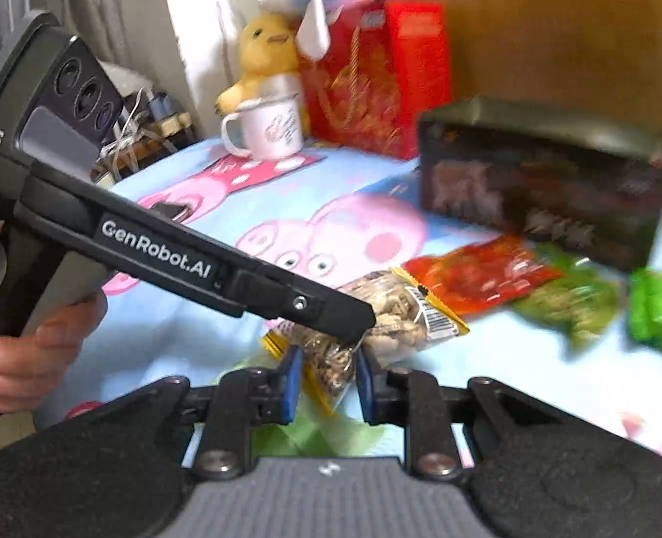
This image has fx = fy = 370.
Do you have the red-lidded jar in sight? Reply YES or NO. NO
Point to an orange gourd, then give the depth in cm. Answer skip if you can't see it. skip
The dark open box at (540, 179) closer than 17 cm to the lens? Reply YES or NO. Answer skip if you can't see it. NO
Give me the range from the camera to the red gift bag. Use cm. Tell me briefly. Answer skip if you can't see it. Around 41.2 cm.
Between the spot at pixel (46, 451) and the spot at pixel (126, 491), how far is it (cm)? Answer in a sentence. It's about 2.1 cm.
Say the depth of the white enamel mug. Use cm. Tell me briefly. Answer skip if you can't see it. 50.0 cm from the camera.
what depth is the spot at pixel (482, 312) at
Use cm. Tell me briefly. Depth: 21.3 cm.
